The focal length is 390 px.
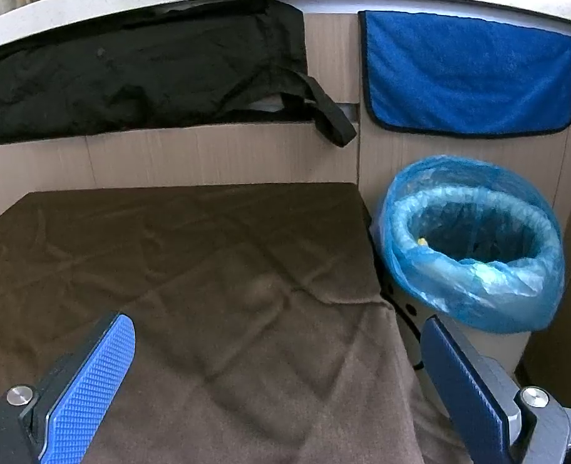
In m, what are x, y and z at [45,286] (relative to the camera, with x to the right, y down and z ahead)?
(-0.268, 0.065, 0.369)

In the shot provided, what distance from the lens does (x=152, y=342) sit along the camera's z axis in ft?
1.004

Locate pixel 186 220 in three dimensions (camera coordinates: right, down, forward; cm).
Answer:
(-12.9, -1.5, 49.2)

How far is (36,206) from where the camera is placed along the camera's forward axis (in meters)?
0.553

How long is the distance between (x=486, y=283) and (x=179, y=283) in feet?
1.017

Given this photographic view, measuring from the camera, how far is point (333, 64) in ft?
1.605

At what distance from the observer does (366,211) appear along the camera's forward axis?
1.835ft

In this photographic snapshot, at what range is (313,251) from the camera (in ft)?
1.377

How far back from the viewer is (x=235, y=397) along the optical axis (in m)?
0.259

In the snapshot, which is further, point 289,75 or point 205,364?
point 289,75

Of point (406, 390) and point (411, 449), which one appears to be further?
point (406, 390)

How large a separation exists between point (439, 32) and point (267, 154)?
0.307 meters

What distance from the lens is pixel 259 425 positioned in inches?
9.35

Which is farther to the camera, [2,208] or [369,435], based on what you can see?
[2,208]

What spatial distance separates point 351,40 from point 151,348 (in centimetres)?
44.4

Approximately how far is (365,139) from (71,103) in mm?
462

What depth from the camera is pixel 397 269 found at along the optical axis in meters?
0.405

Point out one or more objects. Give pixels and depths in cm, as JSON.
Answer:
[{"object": "table", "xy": [163, 260], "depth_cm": 41.4}]
